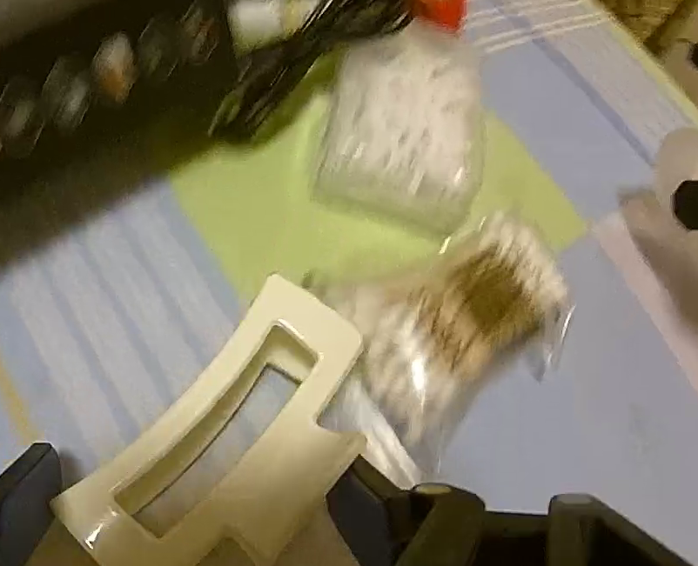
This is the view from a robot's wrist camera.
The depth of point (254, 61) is 20.2 centimetres.
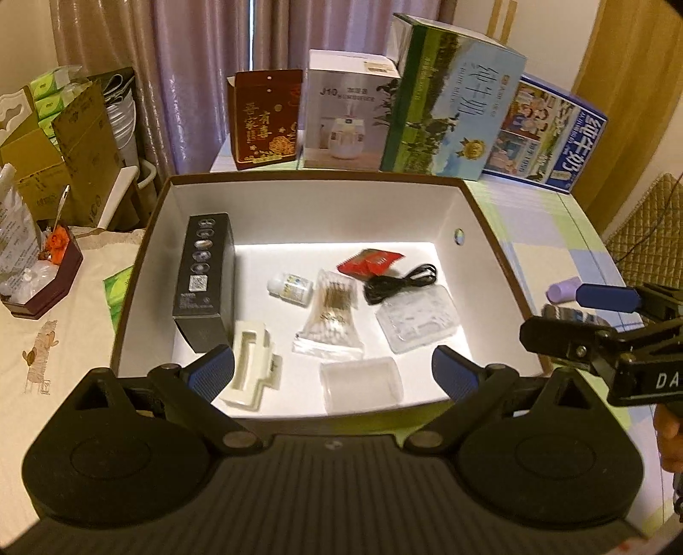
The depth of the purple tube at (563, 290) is 37.8 centimetres.
